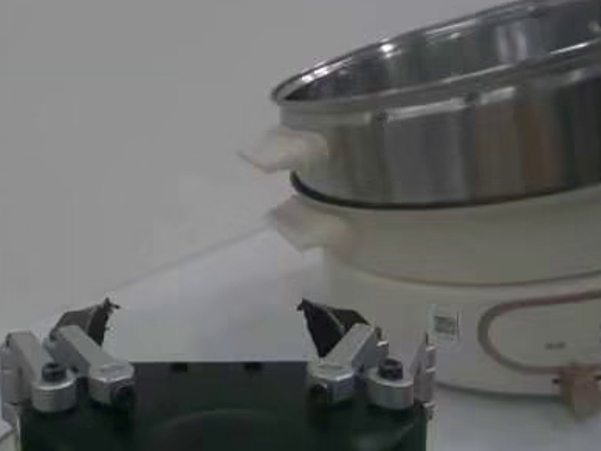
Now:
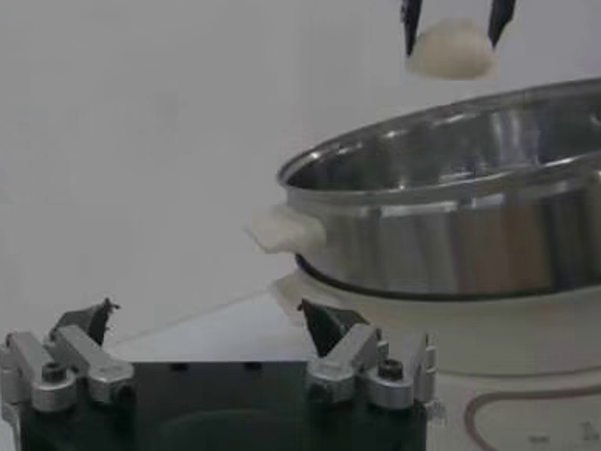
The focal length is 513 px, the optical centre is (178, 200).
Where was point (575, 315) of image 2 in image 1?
[593, 212]
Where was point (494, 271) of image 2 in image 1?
[508, 172]
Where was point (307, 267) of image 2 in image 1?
[307, 191]
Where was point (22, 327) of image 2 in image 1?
[6, 288]
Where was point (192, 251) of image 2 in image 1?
[179, 201]
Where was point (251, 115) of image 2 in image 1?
[233, 55]
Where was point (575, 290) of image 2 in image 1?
[594, 185]
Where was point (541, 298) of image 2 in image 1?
[558, 196]
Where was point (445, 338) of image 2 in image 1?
[455, 249]
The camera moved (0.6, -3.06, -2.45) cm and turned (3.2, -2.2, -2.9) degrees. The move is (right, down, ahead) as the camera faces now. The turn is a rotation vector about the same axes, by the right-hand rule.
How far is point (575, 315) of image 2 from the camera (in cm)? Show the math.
In image 1: (593, 212)
Lens distortion: too large to triangulate
Depth by eye: about 27.3 cm
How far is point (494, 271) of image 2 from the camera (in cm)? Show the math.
In image 1: (508, 172)
Lens distortion: small
Without the rotation = (508, 172) rotated by (-3.2, 2.2, 2.9) degrees = (537, 218)
Disparity in y = 218 - 271 = -53 px
Pixels from centre = 218 - 200 = 18 px
Depth = (focal length * move down - pixels from centre * move ahead) / disparity = (513 * (-3.06) - 18 * (-2.45)) / (-53) = (-1569.78 - (-44.1)) / (-53) = -1525.68 / (-53) = 28.8 cm
